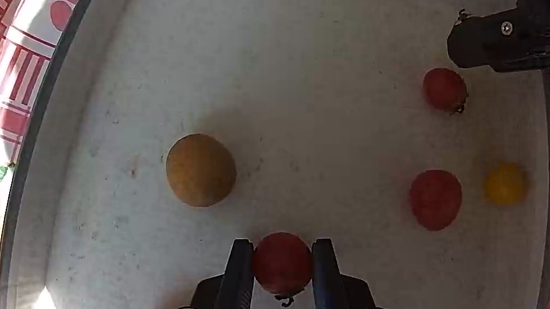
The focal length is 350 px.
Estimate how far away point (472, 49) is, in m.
0.117
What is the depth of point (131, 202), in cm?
12.9
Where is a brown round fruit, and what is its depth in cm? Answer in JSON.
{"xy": [198, 164], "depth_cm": 11.6}
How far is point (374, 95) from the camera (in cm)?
15.0
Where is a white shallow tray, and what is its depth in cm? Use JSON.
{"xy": [287, 35], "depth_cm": 15.1}
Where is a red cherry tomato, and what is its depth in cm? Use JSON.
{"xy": [433, 190], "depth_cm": 12.6}
